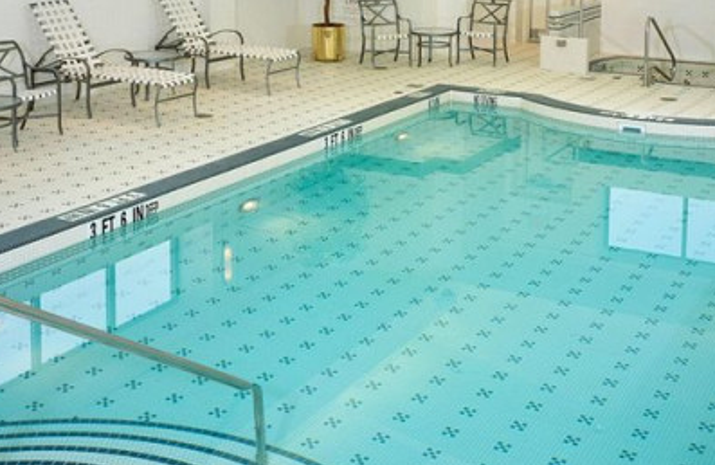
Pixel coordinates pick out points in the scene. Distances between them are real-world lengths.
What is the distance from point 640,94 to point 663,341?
7.21 m

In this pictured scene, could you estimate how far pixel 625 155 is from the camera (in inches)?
451

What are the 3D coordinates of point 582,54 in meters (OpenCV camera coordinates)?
(2.73, -2.15, 15.01)

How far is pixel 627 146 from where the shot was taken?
1179 cm

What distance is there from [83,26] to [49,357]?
269 inches

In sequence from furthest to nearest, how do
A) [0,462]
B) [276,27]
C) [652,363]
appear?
[276,27] > [652,363] > [0,462]

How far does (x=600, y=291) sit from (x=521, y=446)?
2.27m

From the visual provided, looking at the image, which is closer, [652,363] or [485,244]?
[652,363]

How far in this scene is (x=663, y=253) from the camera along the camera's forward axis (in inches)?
339

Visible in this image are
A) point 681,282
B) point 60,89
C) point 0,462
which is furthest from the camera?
point 60,89

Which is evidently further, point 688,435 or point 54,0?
point 54,0

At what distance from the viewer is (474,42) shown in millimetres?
16962

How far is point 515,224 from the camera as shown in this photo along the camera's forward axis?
9286 millimetres

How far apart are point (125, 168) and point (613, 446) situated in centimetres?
553

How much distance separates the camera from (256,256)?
27.8ft

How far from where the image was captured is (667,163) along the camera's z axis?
1122 centimetres

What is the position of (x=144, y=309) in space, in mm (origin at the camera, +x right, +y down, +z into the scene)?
(-1270, 456, 7523)

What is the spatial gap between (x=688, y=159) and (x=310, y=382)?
6.06 m

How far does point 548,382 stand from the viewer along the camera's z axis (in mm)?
6434

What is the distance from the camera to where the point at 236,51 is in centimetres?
1356

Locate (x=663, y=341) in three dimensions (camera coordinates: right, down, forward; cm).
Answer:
(172, 61, 699)

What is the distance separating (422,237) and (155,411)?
3.30 metres

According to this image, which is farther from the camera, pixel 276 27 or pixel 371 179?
pixel 276 27
